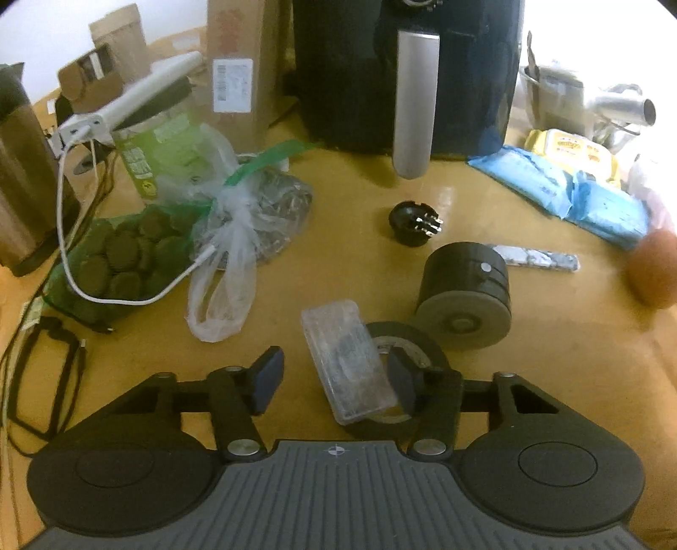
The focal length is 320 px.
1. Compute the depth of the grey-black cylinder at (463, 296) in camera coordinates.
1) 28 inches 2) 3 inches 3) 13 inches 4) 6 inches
4)
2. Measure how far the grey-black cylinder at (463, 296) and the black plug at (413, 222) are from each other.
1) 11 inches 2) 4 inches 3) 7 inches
2)
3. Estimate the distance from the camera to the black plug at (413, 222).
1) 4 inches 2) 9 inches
2)
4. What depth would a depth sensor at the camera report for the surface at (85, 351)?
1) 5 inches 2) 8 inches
2)
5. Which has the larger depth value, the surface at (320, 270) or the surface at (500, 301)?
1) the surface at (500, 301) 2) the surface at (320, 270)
2)
